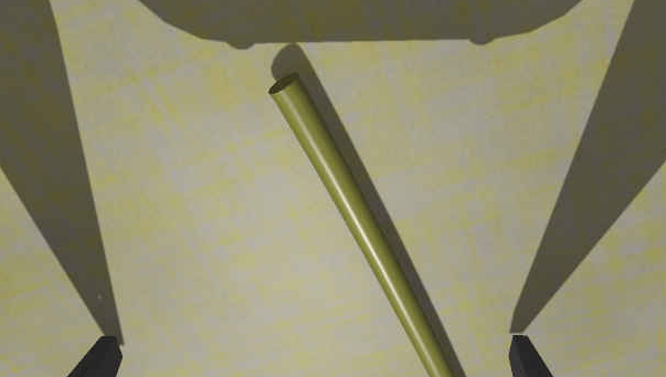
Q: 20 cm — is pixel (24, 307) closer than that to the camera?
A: yes
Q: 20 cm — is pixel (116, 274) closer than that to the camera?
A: yes
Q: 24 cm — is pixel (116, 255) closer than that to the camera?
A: yes
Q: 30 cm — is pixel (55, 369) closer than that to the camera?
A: yes
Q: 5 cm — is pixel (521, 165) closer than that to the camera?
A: no
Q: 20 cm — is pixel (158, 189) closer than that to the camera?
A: yes
